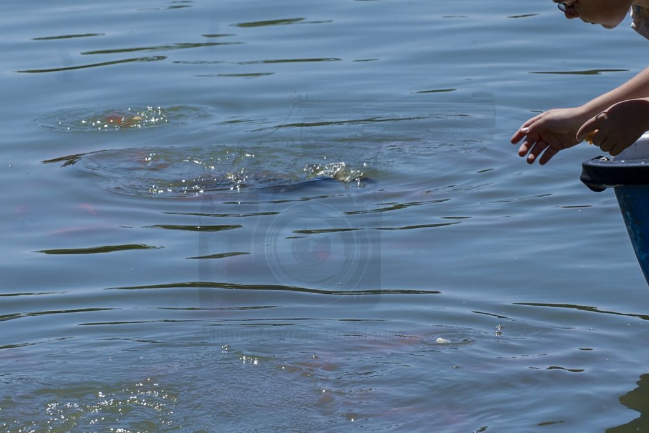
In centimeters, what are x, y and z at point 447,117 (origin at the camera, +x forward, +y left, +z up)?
(1508, -74, 59)

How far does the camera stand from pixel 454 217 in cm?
1196

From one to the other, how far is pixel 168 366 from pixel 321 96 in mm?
7118

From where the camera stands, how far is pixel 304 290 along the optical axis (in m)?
10.5

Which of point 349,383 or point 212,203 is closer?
point 349,383

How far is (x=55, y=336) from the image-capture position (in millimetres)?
9634

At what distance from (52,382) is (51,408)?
0.39 m

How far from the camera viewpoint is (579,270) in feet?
34.8

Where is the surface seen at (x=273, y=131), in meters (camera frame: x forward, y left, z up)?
(14.63, 0.30, 0.49)

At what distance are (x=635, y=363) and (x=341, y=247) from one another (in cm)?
267

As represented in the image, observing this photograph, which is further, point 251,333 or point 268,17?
point 268,17

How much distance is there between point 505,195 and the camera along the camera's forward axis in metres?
12.5

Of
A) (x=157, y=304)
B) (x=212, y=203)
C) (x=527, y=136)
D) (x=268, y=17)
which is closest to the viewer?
(x=527, y=136)

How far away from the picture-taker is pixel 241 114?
610 inches

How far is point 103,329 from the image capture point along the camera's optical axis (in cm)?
976

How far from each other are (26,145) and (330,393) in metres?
6.36

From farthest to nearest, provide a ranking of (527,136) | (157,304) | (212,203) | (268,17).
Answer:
(268,17)
(212,203)
(157,304)
(527,136)

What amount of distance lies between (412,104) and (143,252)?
4481mm

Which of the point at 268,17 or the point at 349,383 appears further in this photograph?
the point at 268,17

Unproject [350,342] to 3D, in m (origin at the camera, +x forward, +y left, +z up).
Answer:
(9.41, -0.10, -0.47)

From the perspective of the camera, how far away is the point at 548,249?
438 inches

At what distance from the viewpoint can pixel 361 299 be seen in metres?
10.3

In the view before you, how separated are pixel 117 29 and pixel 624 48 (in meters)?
4.45
